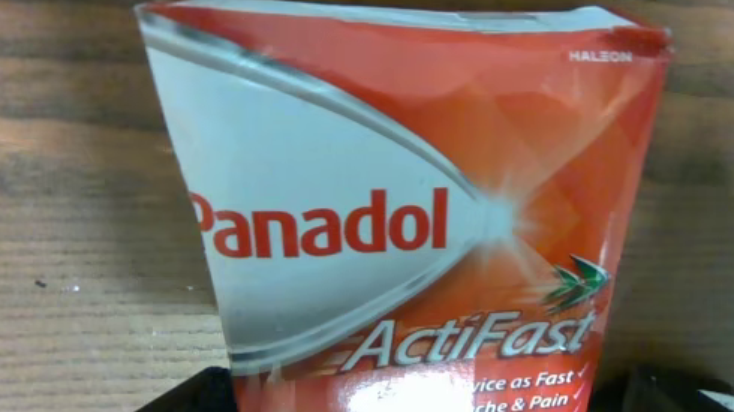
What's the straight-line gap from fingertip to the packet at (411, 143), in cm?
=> 5.5
